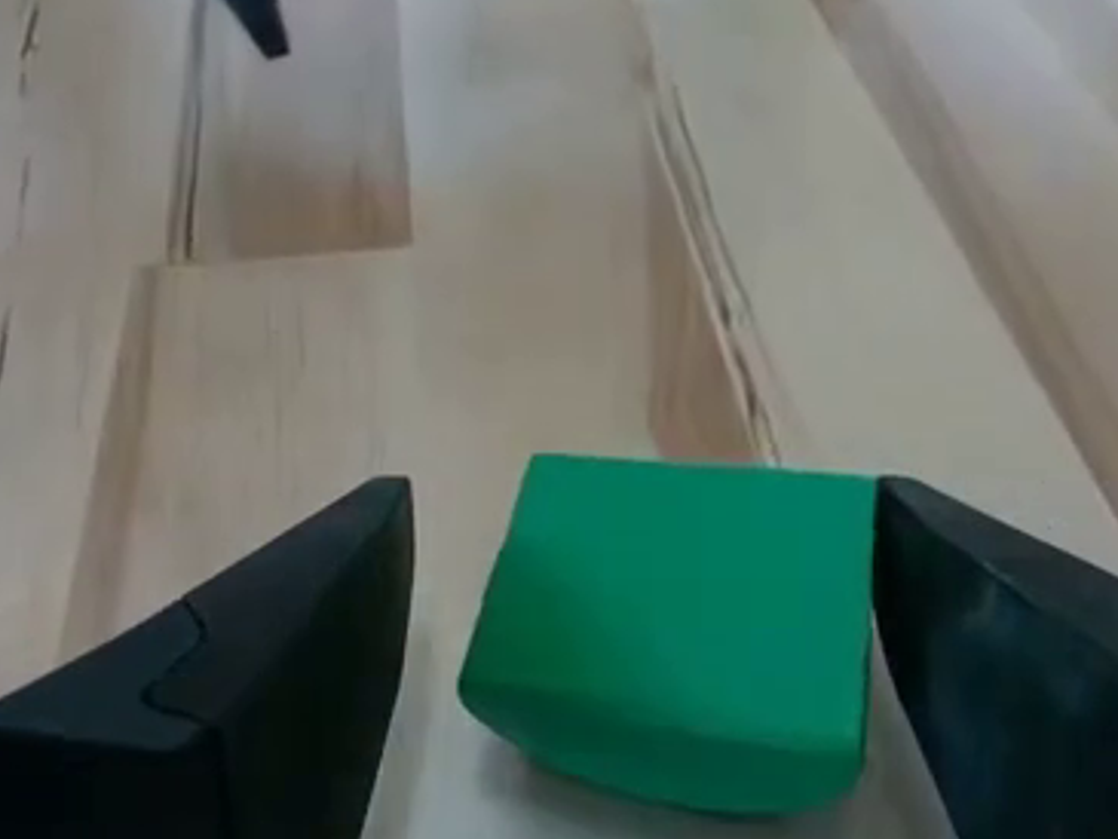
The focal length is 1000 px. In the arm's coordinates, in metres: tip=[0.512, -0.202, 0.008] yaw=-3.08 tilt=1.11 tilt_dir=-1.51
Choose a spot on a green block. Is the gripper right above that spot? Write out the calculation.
Green block: at (681, 629)
Where the gripper would land: (653, 528)
Error right in the picture: about 0.001 m
Error up in the picture: about -0.015 m
Picture right, in the arm's axes = (cos(yaw), sin(yaw)) = (cos(-3.08), sin(-3.08)) = (-0.998, -0.062)
Picture up, in the arm's axes = (-sin(yaw), cos(yaw)) = (0.062, -0.998)
Move = error right * picture right + error up * picture up = 0.001 * (-0.998, -0.062) + (-0.015) * (0.062, -0.998) = (-0.002, 0.015) m
Goal = tip + move = (0.512, -0.202) + (-0.002, 0.015) = (0.510, -0.187) m
Distance to move = sqrt((-0.002)^2 + 0.015^2) = 0.015 m
Lined up (within 0.02 m)? 0.015 < 0.02, so yes
